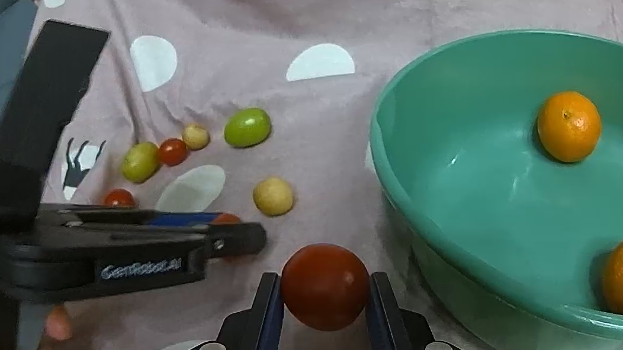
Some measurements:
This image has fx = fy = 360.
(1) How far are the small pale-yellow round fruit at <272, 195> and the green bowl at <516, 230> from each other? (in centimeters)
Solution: They're about 15.0 centimetres apart.
